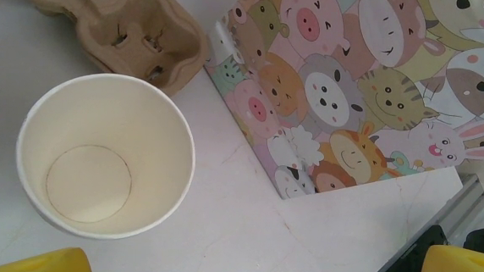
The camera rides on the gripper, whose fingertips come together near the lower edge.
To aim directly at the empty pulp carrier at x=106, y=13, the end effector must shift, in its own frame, up.
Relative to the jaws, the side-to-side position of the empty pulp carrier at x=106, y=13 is 5 inches left.
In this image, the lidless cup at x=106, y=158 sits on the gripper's left.
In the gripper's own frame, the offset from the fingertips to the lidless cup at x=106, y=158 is 5 inches left, 2 inches down and 6 inches forward.
